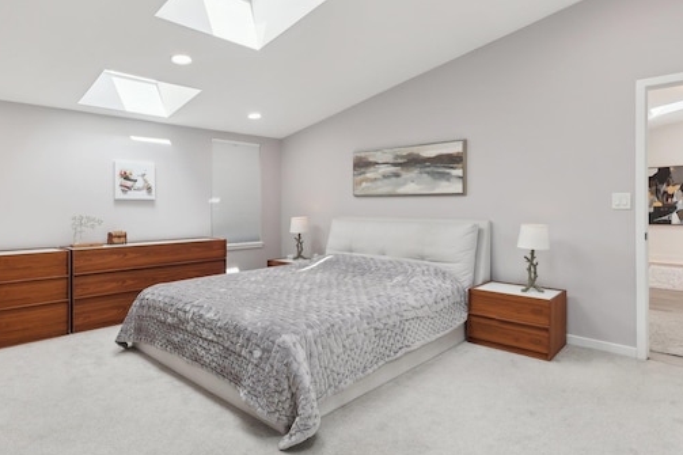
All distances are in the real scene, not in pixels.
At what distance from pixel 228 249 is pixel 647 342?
14.7 feet

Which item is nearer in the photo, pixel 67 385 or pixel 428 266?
pixel 67 385

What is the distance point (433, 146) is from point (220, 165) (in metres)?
2.78

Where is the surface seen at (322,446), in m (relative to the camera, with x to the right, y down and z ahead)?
(-0.09, 1.06, 2.05)

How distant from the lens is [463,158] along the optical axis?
3916mm

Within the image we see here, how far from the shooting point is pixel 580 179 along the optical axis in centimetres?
324

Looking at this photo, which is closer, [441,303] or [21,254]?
[441,303]

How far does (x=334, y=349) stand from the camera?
230 centimetres

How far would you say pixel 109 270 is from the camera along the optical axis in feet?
13.7

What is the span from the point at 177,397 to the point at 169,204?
2872mm

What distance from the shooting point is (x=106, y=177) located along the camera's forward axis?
452 cm

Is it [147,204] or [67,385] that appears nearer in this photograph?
[67,385]

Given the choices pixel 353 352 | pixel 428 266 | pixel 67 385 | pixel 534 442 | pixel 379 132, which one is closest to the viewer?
pixel 534 442

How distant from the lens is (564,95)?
3294mm

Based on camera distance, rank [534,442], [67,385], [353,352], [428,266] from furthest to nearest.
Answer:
[428,266] > [67,385] > [353,352] > [534,442]

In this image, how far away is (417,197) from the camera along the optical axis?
436 centimetres

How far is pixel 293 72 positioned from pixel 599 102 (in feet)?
8.50

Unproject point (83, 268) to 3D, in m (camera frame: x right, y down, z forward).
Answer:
(-2.38, 0.37, 4.01)

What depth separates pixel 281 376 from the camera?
2.07 metres

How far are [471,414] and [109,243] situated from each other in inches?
153

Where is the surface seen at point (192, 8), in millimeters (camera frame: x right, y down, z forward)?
(-1027, -1516, 2911)

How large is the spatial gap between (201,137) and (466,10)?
3464mm

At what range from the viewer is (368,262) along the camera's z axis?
3.98 meters
